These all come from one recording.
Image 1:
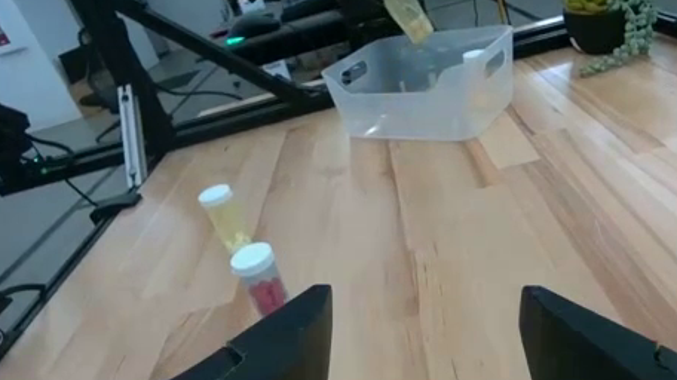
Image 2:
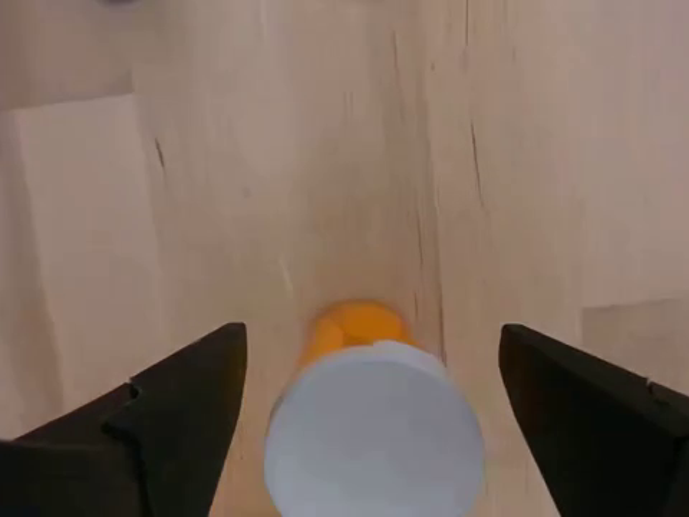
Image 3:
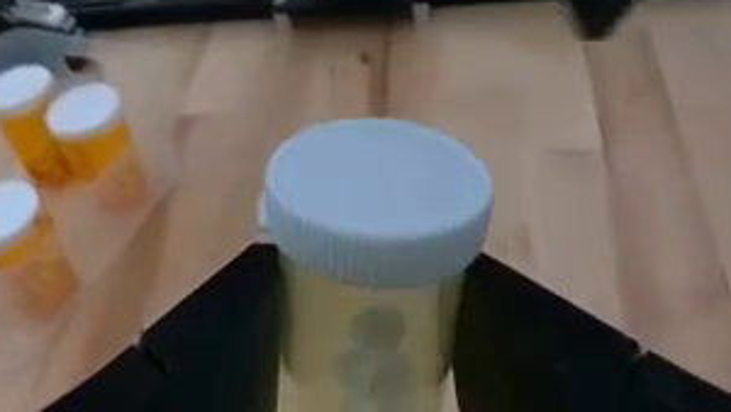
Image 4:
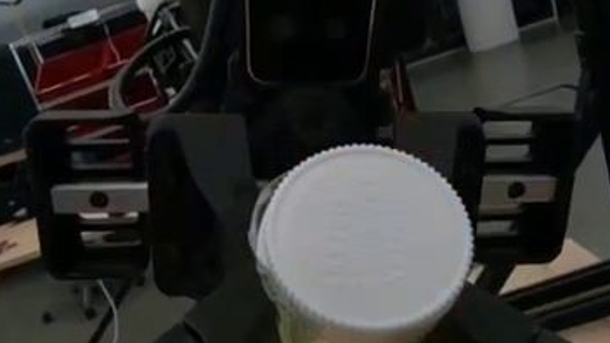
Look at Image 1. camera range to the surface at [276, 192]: 20 in.
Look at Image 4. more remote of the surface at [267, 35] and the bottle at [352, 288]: The surface at [267, 35].
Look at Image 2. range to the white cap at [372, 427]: 4 in.
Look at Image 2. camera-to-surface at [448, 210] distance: 6 in.
